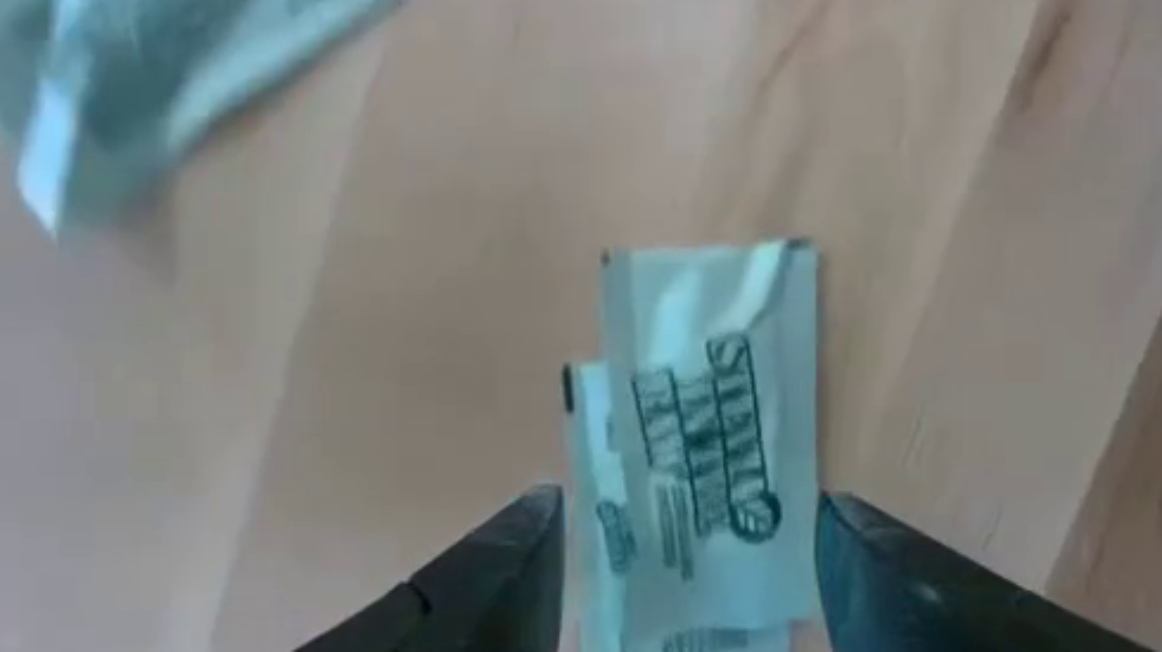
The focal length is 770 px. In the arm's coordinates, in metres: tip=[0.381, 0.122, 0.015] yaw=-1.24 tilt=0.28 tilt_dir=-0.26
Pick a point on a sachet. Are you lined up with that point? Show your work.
Sachet: pixel (696, 477)
Spot straight below the gripper: (680, 506)
Error right in the picture: about 0.003 m
Error up in the picture: about 0.004 m
Picture right, in the arm's axes = (cos(yaw), sin(yaw)) = (cos(-1.24), sin(-1.24)) = (0.325, -0.946)
Picture up, in the arm's axes = (-sin(yaw), cos(yaw)) = (0.946, 0.325)
Move = error right * picture right + error up * picture up = 0.003 * (0.325, -0.946) + 0.004 * (0.946, 0.325) = (0.005, -0.002) m
New position = tip + move = (0.381, 0.122) + (0.005, -0.002) = (0.386, 0.120) m
Distance to move = sqrt(0.005^2 + (-0.002)^2) = 0.005 m
Lined up (within 0.02 m)? 0.005 < 0.02, so yes
